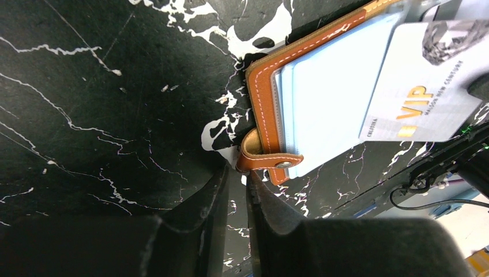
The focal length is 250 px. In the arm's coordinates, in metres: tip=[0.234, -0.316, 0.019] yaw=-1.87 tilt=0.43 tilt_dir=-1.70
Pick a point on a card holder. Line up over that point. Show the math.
Card holder: pixel (262, 156)
Going straight down, the gripper lands at: (236, 170)
Error right in the image ≈ 0.011 m
Error up in the image ≈ 0.019 m
Image right, in the arm's axes = (cos(yaw), sin(yaw)) = (cos(-1.87), sin(-1.87)) = (-0.295, -0.956)
Image up, in the arm's axes = (-sin(yaw), cos(yaw)) = (0.956, -0.295)
Move = error right × image right + error up × image up = 0.011 × (-0.295, -0.956) + 0.019 × (0.956, -0.295) = (0.015, -0.016) m
Goal = tip + move = (0.234, -0.316) + (0.015, -0.016) = (0.249, -0.332) m
Length of the move = √(0.015² + (-0.016)²) = 0.022 m
Lined up before moving (within 0.02 m)? 0.022 ≥ 0.02, so no
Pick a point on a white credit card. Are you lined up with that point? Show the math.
White credit card: pixel (421, 106)
Going straight down, the gripper lands at: (236, 170)
Error right in the image ≈ 0.104 m
Error up in the image ≈ 0.034 m
Image right, in the arm's axes = (cos(yaw), sin(yaw)) = (cos(-1.87), sin(-1.87)) = (-0.295, -0.956)
Image up, in the arm's axes = (-sin(yaw), cos(yaw)) = (0.956, -0.295)
Move = error right × image right + error up × image up = 0.104 × (-0.295, -0.956) + 0.034 × (0.956, -0.295) = (0.002, -0.109) m
Goal = tip + move = (0.234, -0.316) + (0.002, -0.109) = (0.236, -0.425) m
Length of the move = √(0.002² + (-0.109)²) = 0.109 m
Lined up (within 0.02 m)? 0.109 ≥ 0.02, so no
